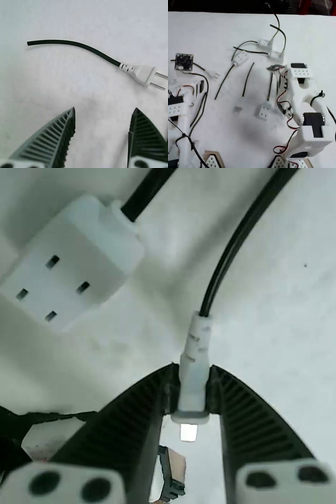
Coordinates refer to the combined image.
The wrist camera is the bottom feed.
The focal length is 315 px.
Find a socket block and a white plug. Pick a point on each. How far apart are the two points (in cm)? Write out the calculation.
Socket block: at (72, 259), depth ~ 10.2 cm
White plug: at (197, 343), depth ~ 11.6 cm
Gap in the image plane ~ 4.8 cm
Depth gap = 11.6 - 10.2 = 1.4 cm
Straight-line distance = sqrt(gap in the image plane**2 + depth gap**2) = sqrt(4.8**2 + 1.4**2) = 5.0 cm
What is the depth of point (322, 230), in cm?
9.8
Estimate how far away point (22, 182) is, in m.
0.106
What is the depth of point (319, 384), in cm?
14.2
